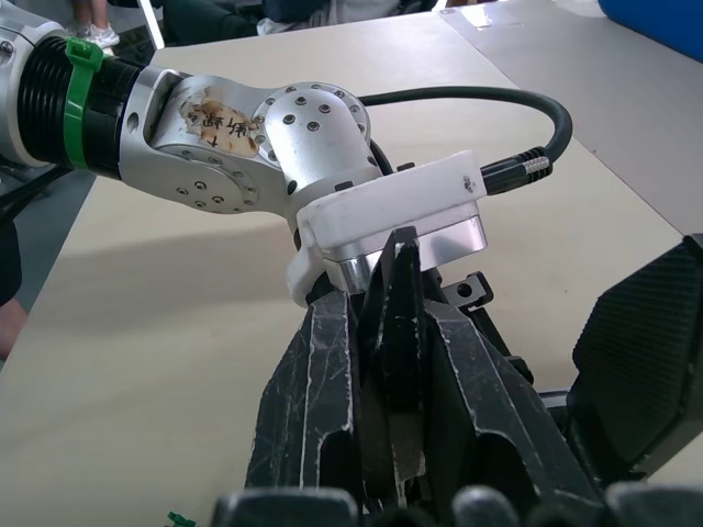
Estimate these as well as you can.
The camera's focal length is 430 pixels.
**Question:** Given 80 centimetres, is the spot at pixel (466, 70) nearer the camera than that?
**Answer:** Yes

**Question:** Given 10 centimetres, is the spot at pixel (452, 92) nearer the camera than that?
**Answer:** No

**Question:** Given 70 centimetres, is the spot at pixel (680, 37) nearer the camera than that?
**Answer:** Yes

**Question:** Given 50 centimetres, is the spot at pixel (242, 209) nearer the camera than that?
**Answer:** Yes

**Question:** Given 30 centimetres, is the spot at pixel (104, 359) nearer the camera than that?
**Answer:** Yes

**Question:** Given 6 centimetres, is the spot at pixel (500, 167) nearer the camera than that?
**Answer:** No

